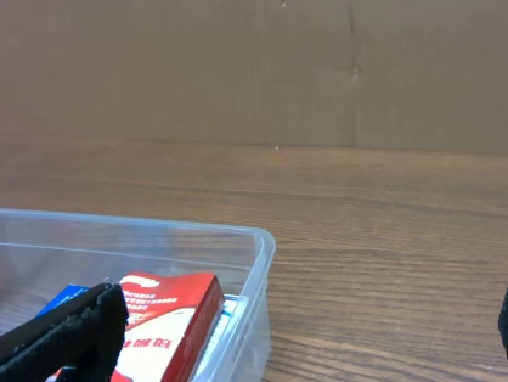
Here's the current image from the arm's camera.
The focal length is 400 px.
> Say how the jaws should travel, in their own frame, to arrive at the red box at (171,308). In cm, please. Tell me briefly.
Shift 8.7 centimeters left, 11.7 centimeters down and 11.6 centimeters forward.
